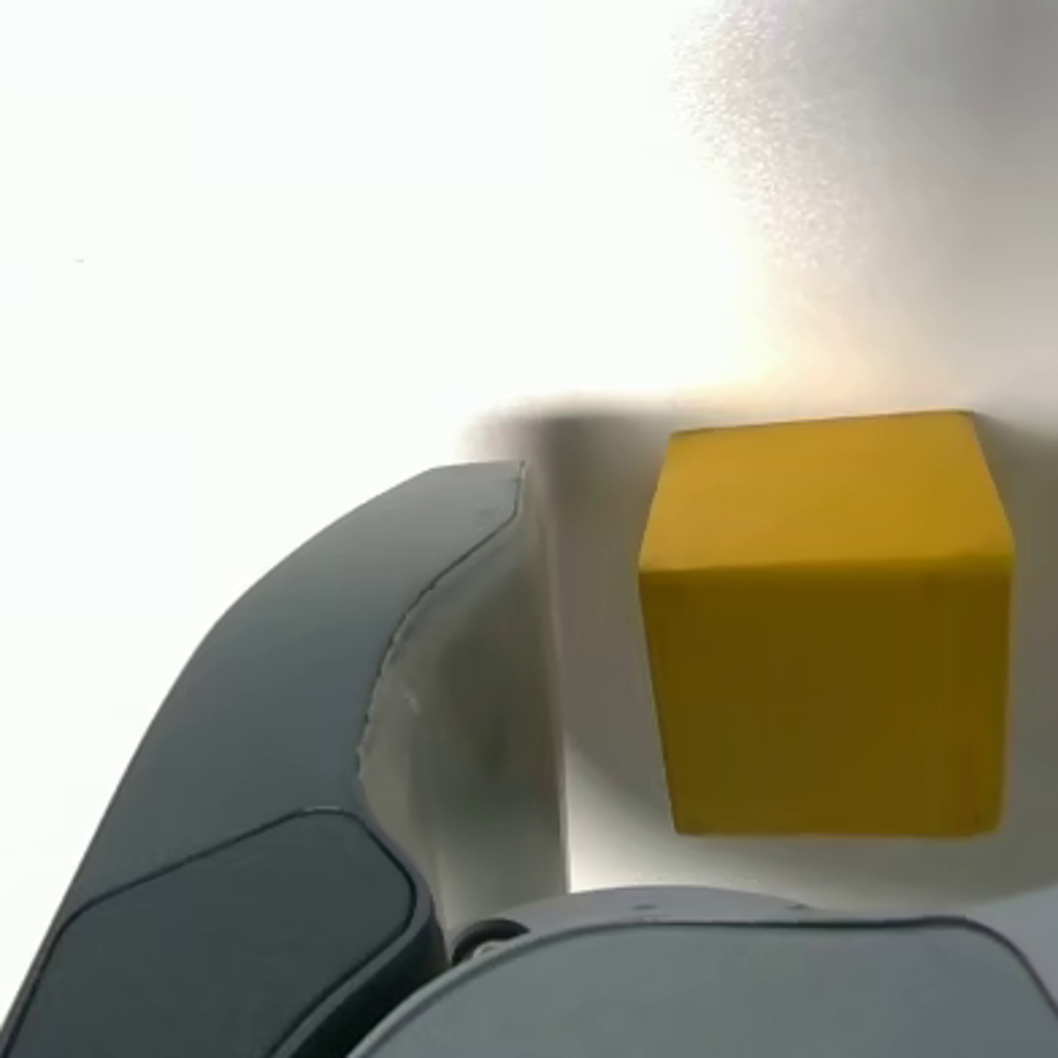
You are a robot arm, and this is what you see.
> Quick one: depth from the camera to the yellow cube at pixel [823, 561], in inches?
4.5 in.
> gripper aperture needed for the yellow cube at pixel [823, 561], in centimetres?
3.9 cm.
